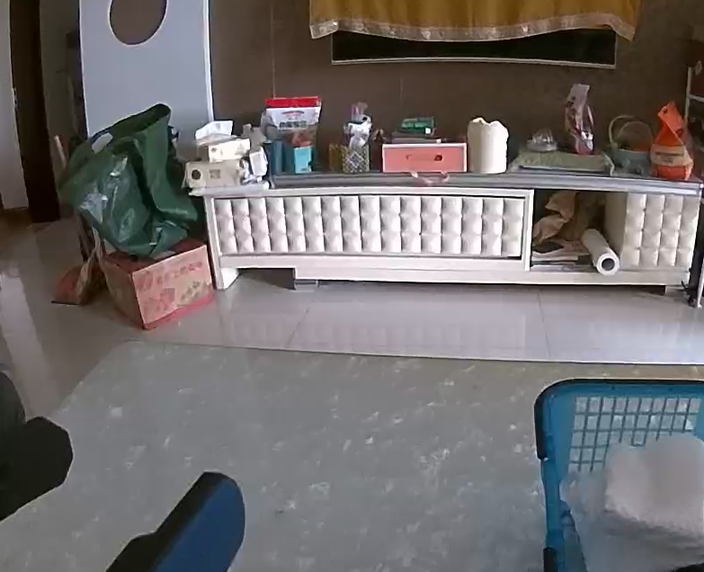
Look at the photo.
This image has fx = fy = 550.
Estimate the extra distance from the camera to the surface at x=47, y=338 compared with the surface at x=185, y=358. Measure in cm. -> About 107 cm
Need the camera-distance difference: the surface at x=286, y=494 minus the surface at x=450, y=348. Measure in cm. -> About -104 cm
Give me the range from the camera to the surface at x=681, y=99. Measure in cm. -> About 169 cm
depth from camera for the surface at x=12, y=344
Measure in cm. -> About 184 cm
